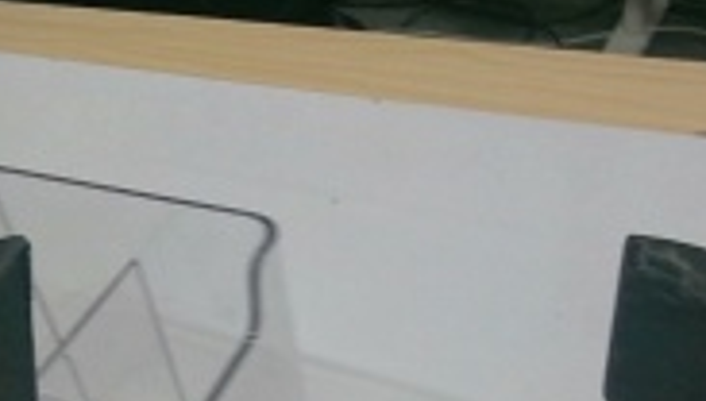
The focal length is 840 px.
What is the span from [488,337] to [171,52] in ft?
0.984

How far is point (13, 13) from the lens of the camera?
572mm

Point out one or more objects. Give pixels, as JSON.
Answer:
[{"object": "box", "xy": [48, 395]}]

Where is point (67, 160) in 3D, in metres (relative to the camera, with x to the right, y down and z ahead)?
(-0.134, -0.019, 0.381)

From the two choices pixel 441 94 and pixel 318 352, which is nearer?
pixel 318 352

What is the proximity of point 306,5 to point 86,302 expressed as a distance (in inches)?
62.45

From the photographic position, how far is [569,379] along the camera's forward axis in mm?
257

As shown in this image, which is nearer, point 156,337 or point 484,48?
point 156,337

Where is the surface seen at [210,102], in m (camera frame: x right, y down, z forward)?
(-0.070, -0.048, 0.407)

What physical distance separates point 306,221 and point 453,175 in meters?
0.062

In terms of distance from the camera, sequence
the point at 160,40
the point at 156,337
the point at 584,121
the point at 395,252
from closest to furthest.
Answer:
the point at 156,337
the point at 395,252
the point at 584,121
the point at 160,40

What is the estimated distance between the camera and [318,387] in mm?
262

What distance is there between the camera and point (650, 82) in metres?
0.416

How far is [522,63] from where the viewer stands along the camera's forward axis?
0.443m

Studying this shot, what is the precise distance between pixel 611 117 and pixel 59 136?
0.847 feet

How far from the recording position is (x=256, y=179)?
35.3 cm

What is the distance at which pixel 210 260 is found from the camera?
0.183m

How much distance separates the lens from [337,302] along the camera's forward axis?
0.953 ft
